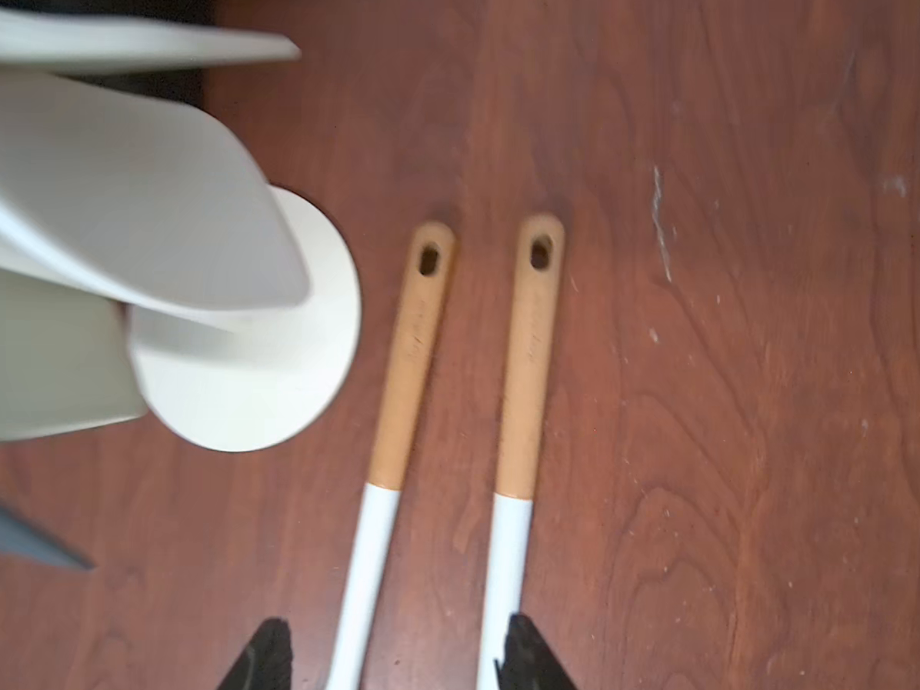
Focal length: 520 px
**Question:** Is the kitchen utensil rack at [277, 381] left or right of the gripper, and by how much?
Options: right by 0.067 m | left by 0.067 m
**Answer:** left by 0.067 m

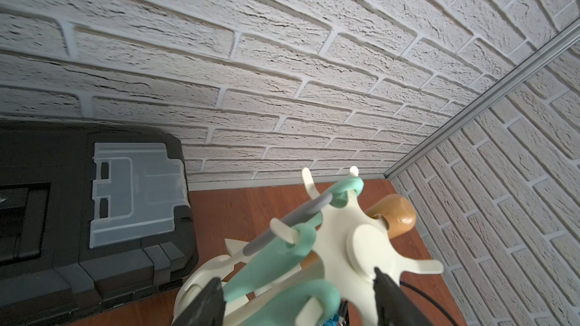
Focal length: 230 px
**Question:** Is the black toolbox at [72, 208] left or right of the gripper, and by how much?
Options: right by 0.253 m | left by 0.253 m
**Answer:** left by 0.253 m

